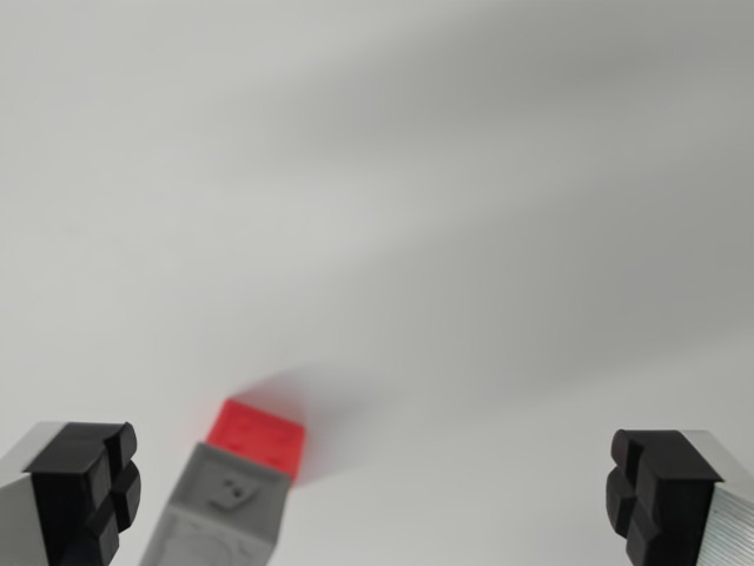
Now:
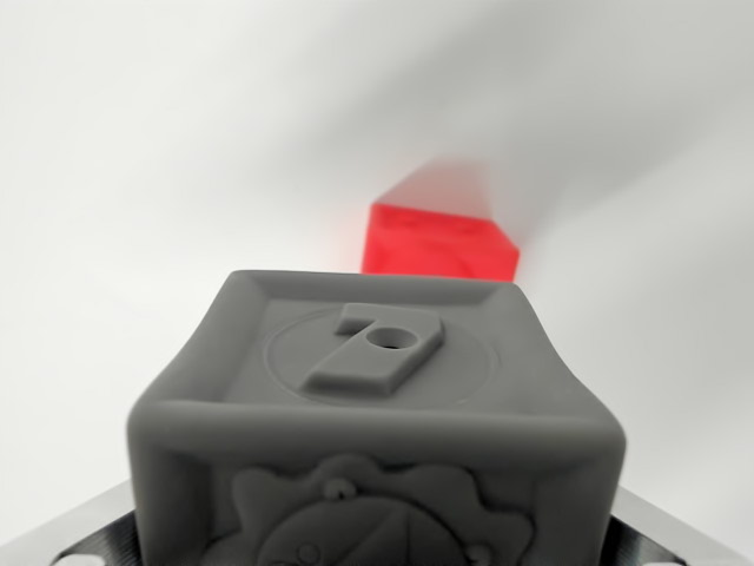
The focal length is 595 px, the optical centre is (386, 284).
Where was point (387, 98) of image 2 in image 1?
[251, 338]
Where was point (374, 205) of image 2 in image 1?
[226, 401]
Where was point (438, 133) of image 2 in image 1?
[280, 366]
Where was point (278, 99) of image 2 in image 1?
[179, 322]
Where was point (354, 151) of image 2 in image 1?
[222, 363]
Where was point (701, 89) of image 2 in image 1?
[448, 380]
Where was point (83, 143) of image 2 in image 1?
[37, 316]
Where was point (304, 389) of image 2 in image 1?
out of view
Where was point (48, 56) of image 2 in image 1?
[28, 259]
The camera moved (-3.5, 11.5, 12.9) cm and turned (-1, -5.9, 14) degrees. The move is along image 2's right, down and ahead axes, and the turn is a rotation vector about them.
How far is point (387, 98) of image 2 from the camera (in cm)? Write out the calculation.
Same point in image 1: (251, 338)
Lens distortion: small
Without the rotation = (251, 338) rotated by (1, 5.9, -14) degrees = (329, 350)
Shift in y = 350 - 98 = 252 px
Pixels from centre = 350 - 284 = 66 px
Depth = (focal length * move down - pixels from centre * move ahead) / shift = (595 * 11.5 - 66 * 12.9) / 252 = (6842.5 - 851.4) / 252 = 5991.1 / 252 = 23.8 cm
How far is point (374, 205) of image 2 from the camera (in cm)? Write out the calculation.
Same point in image 1: (226, 401)
Lens distortion: small
Without the rotation = (226, 401) rotated by (1, 5.9, -14) degrees = (321, 415)
Shift in y = 415 - 205 = 210 px
Pixels from centre = 415 - 284 = 131 px
Depth = (focal length * move down - pixels from centre * move ahead) / shift = (595 * 11.5 - 131 * 12.9) / 210 = (6842.5 - 1689.9) / 210 = 5152.6 / 210 = 24.5 cm
